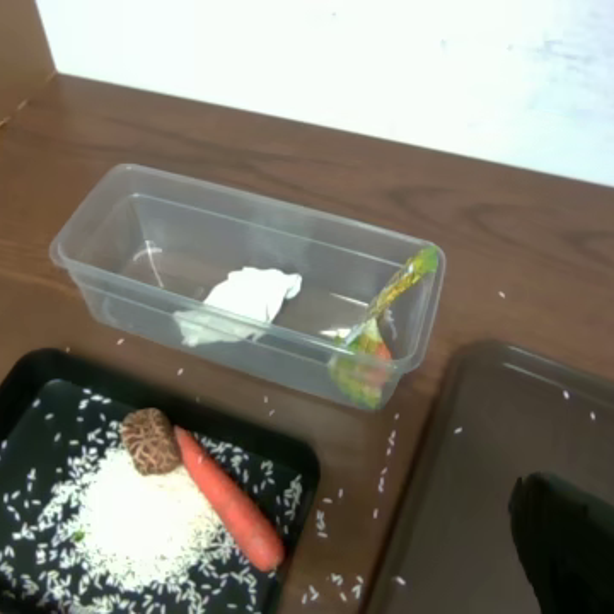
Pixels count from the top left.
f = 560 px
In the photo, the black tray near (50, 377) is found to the left of the gripper.
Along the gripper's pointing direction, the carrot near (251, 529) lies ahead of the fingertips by 22 centimetres.
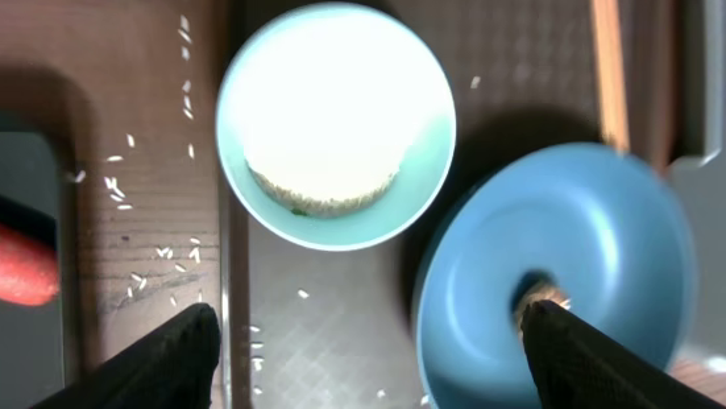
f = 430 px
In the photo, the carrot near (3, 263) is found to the left of the gripper.
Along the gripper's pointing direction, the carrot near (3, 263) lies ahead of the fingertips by 8 centimetres.
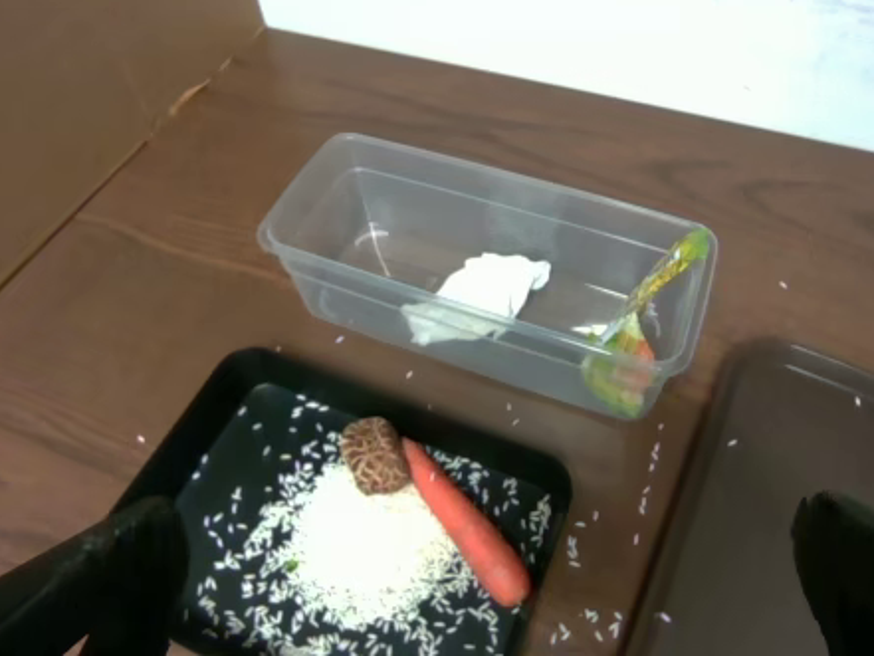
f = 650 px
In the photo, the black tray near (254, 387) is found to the left of the gripper.
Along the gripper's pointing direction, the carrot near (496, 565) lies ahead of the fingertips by 21 centimetres.
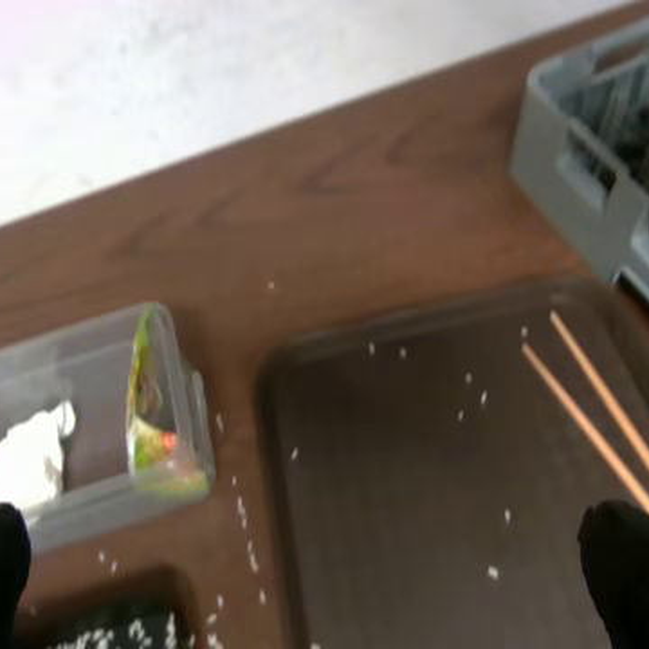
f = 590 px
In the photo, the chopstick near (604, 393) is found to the right of the gripper.
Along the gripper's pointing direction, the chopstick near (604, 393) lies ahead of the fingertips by 30 centimetres.
